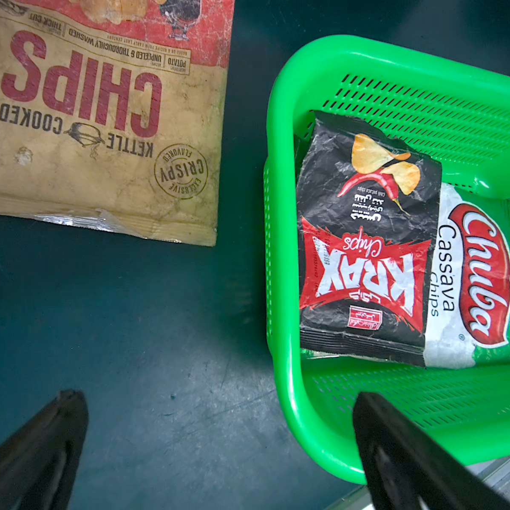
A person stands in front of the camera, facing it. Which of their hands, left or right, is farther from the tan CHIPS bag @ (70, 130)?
left
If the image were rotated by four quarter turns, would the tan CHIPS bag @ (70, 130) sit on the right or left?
left
